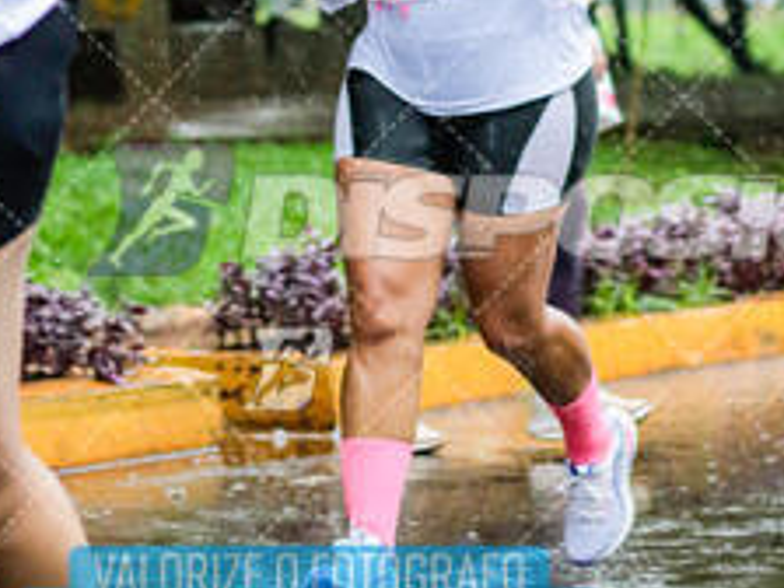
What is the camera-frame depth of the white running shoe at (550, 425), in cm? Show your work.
Opposite edges: (528, 422), (650, 414)
Real size parallel to the image plane ≈ 32.4 cm
Size in pixels = √((650 − 528)² + (422 − 414)²) = 122 px
Focal length ≈ 3420 px
Depth = focal length × real size / size in pixels = 3420 × 32.4 / 122 = 908.3 cm
